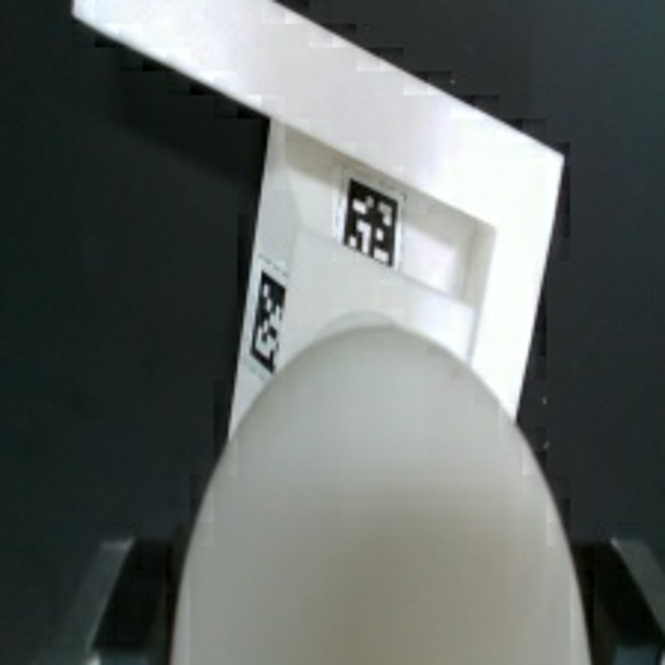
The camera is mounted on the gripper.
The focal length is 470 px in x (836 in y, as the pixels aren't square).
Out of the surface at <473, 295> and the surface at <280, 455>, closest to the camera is the surface at <280, 455>.
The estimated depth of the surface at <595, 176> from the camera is 8.0 inches.
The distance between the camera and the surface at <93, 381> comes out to 7.9 inches.
